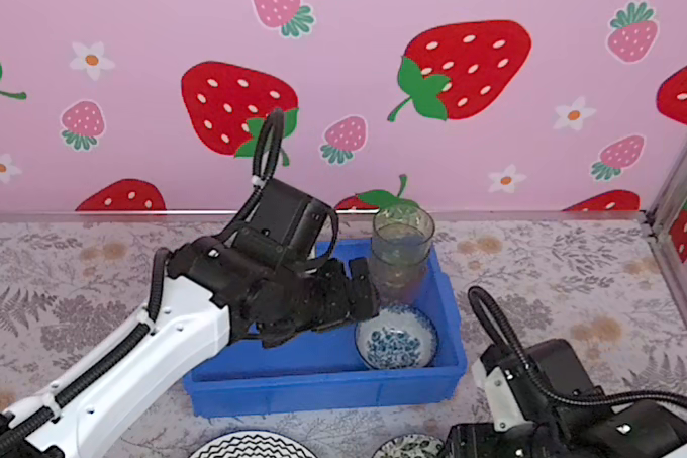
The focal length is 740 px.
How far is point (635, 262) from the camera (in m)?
1.188
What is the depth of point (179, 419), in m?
1.004
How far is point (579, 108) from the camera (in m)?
1.126
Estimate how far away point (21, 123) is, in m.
1.123
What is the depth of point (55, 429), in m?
0.487
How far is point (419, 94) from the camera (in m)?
1.099
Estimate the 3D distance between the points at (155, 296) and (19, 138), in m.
0.703
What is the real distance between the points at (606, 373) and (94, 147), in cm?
84.4
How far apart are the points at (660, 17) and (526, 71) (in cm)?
18.3
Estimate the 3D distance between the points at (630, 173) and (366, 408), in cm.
61.5
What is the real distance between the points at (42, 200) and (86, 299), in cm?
23.1
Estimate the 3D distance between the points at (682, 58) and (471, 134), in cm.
30.8
